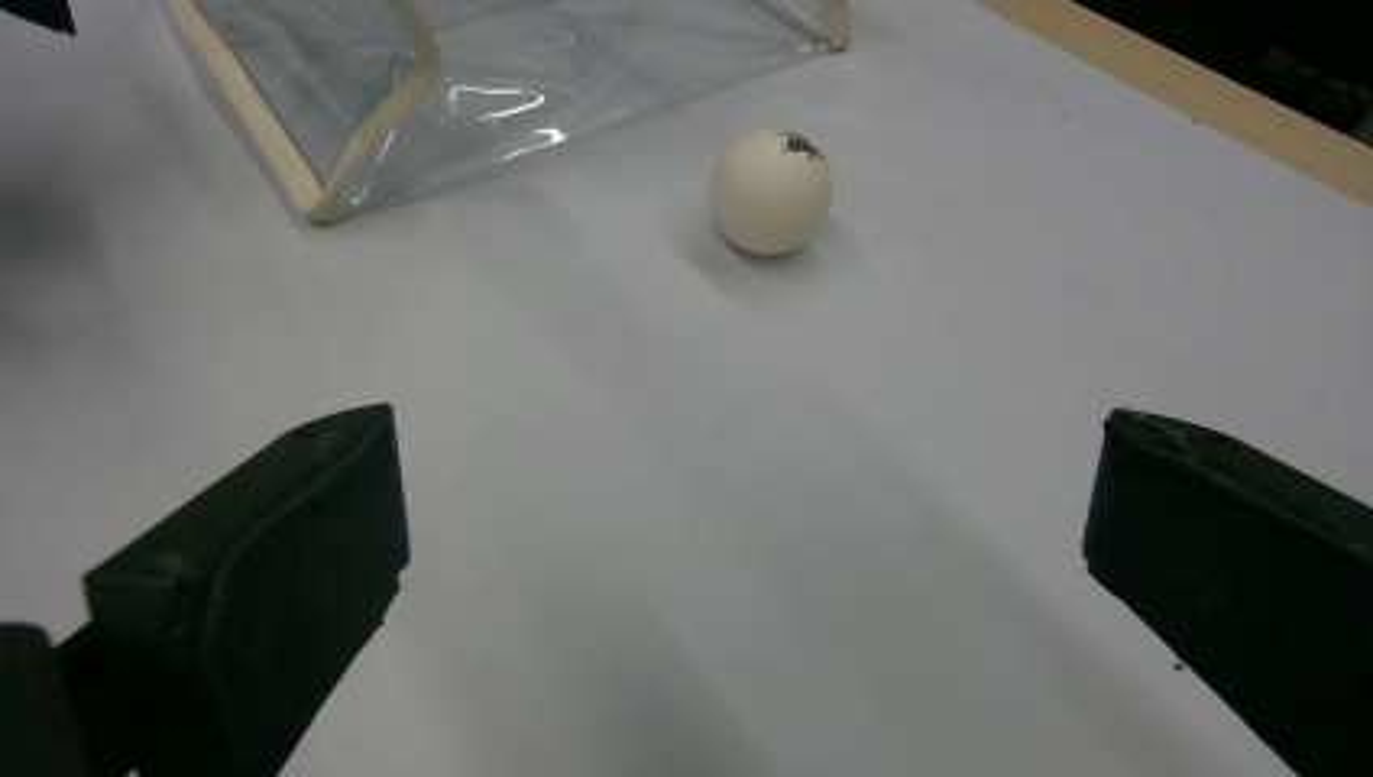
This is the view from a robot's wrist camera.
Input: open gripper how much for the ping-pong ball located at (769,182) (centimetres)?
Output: Approximately 3.9 centimetres
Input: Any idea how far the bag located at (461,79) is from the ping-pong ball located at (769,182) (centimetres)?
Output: Approximately 16.1 centimetres
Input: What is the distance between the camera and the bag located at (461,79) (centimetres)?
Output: Approximately 29.6 centimetres
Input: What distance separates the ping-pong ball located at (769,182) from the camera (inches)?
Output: Approximately 8.4 inches
